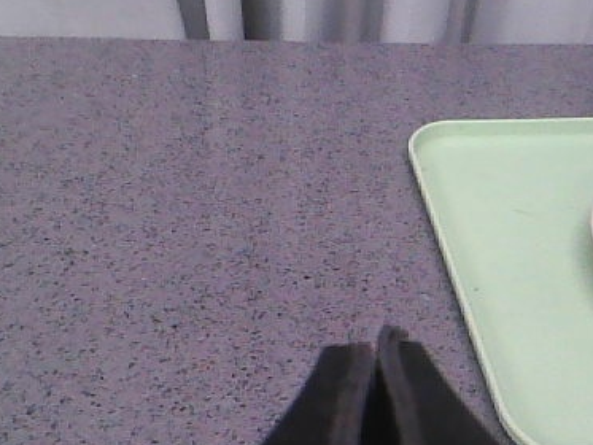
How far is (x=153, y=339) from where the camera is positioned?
0.38 metres

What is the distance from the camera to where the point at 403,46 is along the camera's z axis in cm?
63.0

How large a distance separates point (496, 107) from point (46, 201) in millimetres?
313

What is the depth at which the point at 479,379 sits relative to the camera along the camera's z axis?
362 millimetres

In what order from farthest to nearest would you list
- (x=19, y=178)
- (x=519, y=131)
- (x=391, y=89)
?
(x=391, y=89)
(x=519, y=131)
(x=19, y=178)

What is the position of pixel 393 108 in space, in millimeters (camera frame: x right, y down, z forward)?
(69, -81, 553)

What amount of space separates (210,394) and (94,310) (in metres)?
0.08

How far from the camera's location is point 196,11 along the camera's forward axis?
0.63m

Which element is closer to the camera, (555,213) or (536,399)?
(536,399)

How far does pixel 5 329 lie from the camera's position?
0.39 m

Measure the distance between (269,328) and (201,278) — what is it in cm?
5.1

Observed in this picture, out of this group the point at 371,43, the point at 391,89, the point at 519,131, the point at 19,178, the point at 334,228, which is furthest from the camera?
the point at 371,43

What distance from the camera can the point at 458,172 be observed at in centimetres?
48.9

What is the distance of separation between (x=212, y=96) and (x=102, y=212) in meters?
0.14

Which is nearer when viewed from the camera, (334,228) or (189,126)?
(334,228)

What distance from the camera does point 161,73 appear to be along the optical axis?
0.58 metres

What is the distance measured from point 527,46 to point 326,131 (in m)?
0.22

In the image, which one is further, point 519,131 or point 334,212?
point 519,131

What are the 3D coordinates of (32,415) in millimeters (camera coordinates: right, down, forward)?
(-111, 82, 346)

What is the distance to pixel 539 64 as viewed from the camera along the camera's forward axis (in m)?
0.61

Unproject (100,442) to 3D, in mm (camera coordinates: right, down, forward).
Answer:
(-80, 91, 336)

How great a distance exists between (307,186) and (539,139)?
16.8 cm

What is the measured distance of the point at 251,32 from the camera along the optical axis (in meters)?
0.65
